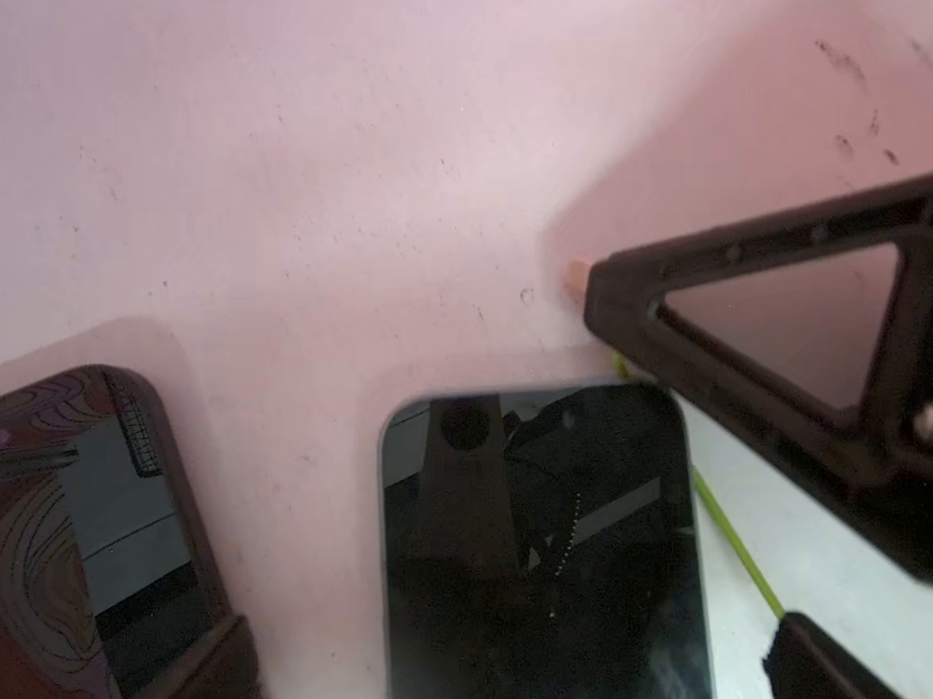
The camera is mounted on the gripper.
| fingertips → the phone at [545, 606] | 0.03 m |
| gripper advance needed to reach the wired earphones at [739, 538] | 0.03 m |
| the wired earphones at [739, 538] left/right of gripper | Right |
